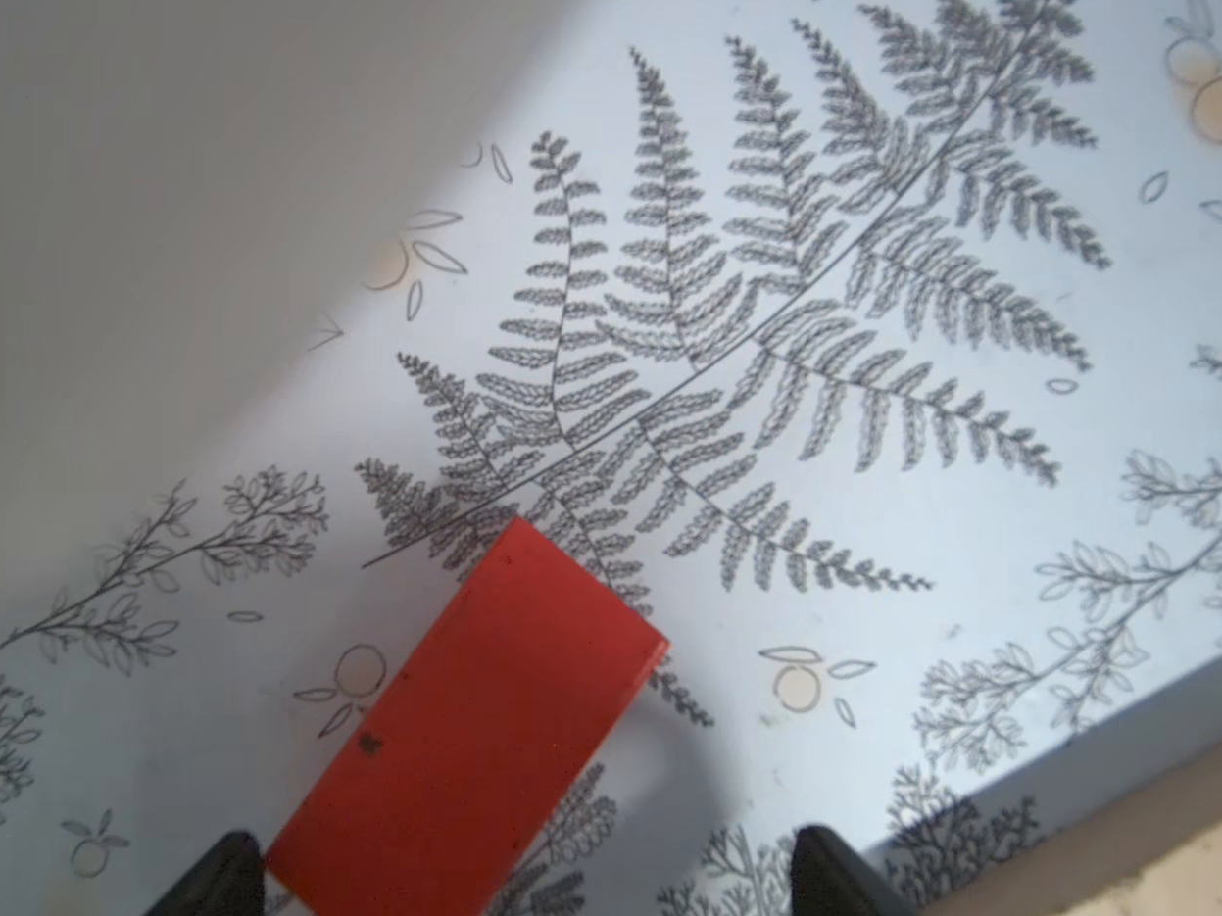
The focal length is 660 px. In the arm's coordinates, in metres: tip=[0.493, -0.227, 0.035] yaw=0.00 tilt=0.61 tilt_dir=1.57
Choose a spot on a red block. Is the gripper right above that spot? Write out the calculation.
Red block: pixel (464, 764)
Going straight down, the gripper lands at: (517, 854)
Gap right in the image ≈ -0.008 m
Gap up in the image ≈ 0.012 m
Image right, in the arm's axes = (cos(yaw), sin(yaw)) = (cos(0.00), sin(0.00)) = (1.000, 0.000)
Image up, in the arm's axes = (-sin(yaw), cos(yaw)) = (0.000, 1.000)
Move = gap right * image right + gap up * image up = -0.008 * (1.000, 0.000) + 0.012 * (0.000, 1.000) = (-0.008, 0.012) m
Goal = tip + move = (0.493, -0.227) + (-0.008, 0.012) = (0.485, -0.215) m
Length of the move = sqrt((-0.008)^2 + 0.012^2) = 0.014 m
Lined up (within 0.02 m)? 0.014 < 0.02, so yes
